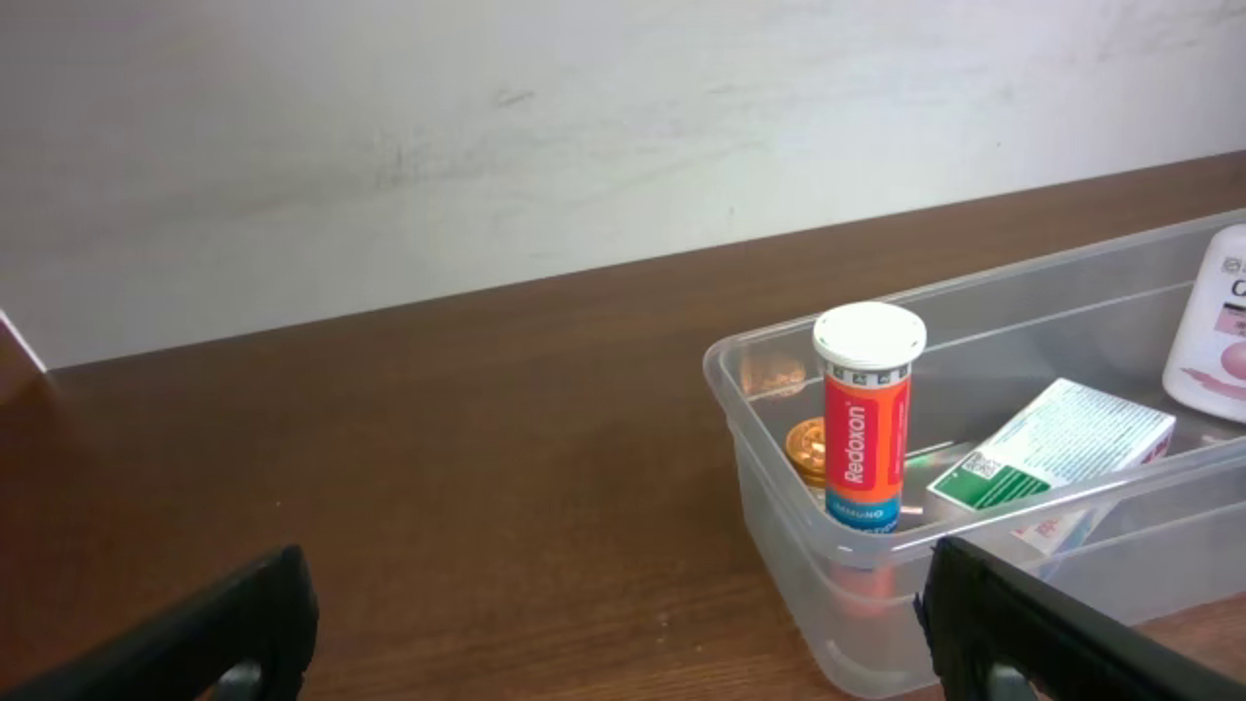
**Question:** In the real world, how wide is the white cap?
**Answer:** 3.4 cm

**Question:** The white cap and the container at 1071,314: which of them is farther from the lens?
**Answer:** the container

